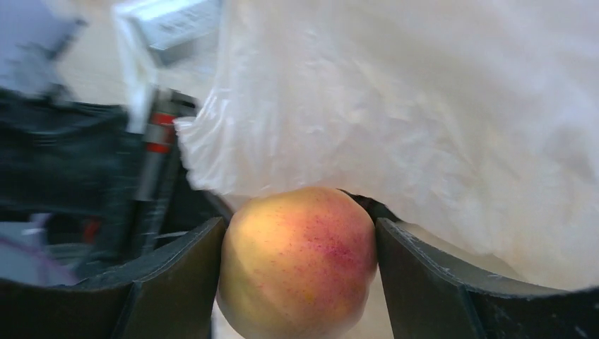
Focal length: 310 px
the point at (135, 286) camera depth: 2.6 inches
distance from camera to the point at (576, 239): 8.4 inches
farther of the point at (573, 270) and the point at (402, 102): The point at (402, 102)
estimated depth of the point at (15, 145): 5.4 inches
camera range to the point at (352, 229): 4.9 inches
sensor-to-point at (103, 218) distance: 6.1 inches
